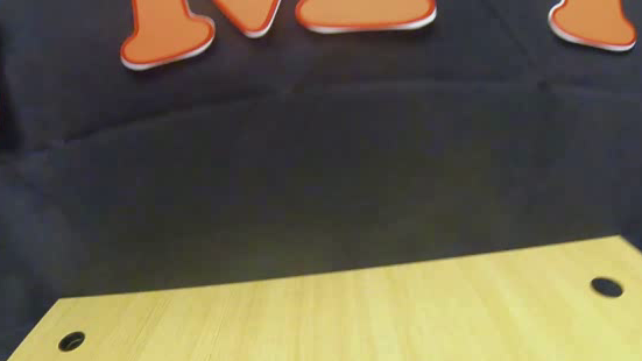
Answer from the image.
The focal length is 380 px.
[request] Is the camera more than 9 inches away from the black cloth wall located at column 334, row 158?
A) No
B) Yes
[reply] B
[request] From the camera, how far is the bench located at column 393, row 333?
A) 9 inches
B) 16 inches
[reply] B
[request] What's the camera depth reading for the surface at column 352, row 239?
A) 21 inches
B) 12 inches
[reply] A
